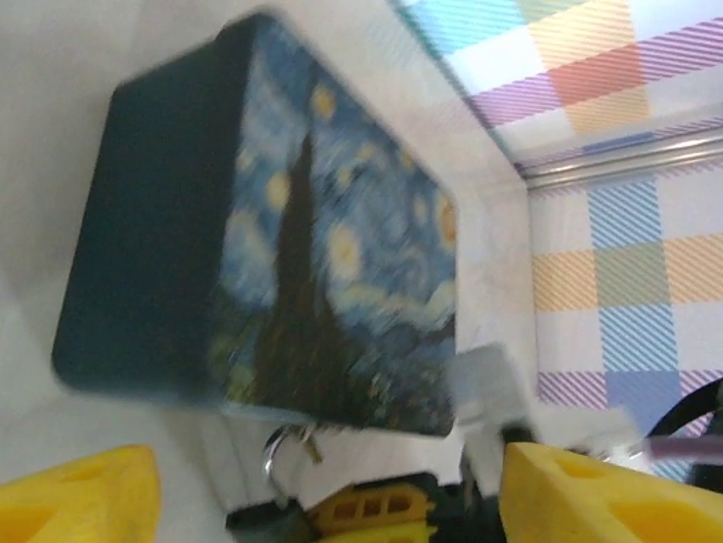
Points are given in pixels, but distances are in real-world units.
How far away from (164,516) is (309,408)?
0.282 ft

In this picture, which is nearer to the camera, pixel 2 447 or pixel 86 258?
pixel 2 447

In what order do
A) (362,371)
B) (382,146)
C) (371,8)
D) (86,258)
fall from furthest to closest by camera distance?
(371,8) → (382,146) → (362,371) → (86,258)

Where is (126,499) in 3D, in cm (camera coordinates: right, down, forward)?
(-3.4, 3.3, 7.6)

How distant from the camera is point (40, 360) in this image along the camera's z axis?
0.169m

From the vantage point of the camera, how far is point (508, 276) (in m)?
0.673

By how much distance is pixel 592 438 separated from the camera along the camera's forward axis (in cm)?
16.8

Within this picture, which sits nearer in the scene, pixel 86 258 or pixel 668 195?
pixel 86 258

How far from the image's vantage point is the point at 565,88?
63.6cm

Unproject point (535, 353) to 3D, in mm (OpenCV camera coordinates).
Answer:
(231, 109, 738)

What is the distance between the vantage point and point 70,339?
16.9 cm

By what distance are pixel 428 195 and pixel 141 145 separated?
0.141 m

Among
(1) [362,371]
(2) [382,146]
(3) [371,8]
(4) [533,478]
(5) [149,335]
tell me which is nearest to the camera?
(4) [533,478]

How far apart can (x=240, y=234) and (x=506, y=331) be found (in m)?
0.530

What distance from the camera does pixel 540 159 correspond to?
0.810 meters

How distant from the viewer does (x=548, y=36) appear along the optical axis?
547mm

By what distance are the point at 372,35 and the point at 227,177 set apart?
31.2cm

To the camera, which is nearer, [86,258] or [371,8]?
[86,258]

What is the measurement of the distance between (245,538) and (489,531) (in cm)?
9.8

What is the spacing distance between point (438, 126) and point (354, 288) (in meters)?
0.356

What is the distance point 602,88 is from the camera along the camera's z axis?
0.640 meters

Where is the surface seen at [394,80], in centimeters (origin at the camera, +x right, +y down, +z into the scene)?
(2.6, -15.5, 44.1)

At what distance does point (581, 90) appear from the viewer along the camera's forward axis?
64.1cm
